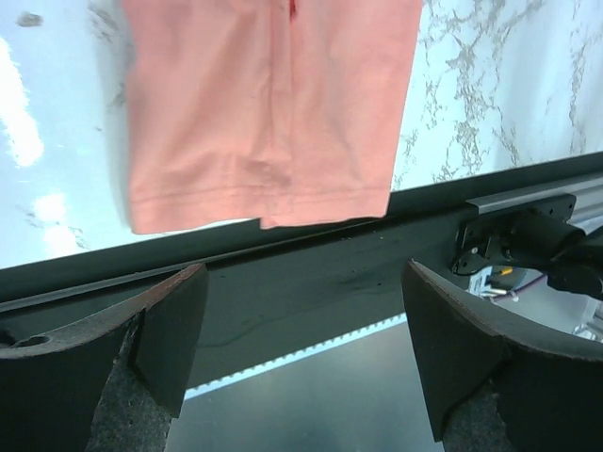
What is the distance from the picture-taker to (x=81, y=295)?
26.1 centimetres

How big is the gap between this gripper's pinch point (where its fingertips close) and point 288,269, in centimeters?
18.0

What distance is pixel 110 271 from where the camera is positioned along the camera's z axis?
26.4 centimetres

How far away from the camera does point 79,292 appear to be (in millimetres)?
260

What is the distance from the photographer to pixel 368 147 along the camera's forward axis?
30.4cm

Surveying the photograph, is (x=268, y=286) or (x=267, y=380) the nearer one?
(x=268, y=286)

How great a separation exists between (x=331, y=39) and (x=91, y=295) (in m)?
0.253

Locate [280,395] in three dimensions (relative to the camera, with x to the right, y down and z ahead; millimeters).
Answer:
(-28, 177, 388)

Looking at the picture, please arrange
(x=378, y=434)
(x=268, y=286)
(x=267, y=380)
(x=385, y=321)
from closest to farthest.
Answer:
(x=268, y=286), (x=267, y=380), (x=385, y=321), (x=378, y=434)

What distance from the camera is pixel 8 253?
0.230 metres

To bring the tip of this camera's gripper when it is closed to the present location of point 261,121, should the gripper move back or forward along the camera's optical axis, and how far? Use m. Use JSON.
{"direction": "forward", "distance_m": 0.119}

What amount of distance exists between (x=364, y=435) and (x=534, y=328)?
475 mm

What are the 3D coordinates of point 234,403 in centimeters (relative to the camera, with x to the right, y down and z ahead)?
(-7.2, 17.5, 36.4)

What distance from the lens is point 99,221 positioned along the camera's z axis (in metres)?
0.246

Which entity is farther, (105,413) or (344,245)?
(344,245)

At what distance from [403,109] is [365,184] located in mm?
71

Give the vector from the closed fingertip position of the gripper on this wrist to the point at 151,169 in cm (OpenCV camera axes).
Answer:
(-10.2, -5.8, 9.7)

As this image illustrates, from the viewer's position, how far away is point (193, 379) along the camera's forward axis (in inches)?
12.82

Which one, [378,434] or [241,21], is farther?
[378,434]

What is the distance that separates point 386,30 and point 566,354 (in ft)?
0.920

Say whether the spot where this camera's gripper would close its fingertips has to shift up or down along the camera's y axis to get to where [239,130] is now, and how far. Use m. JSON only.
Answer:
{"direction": "up", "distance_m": 0.088}

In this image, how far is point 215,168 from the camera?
0.875 feet

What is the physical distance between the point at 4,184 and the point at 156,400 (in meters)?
0.194

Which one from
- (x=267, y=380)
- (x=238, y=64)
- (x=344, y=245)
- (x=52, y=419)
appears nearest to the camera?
(x=52, y=419)

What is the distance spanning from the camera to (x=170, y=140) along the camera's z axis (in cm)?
24.6

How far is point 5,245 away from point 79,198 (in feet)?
0.171

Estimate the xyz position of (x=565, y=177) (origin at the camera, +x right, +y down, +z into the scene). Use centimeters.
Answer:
(34.1, -6.6, 48.0)
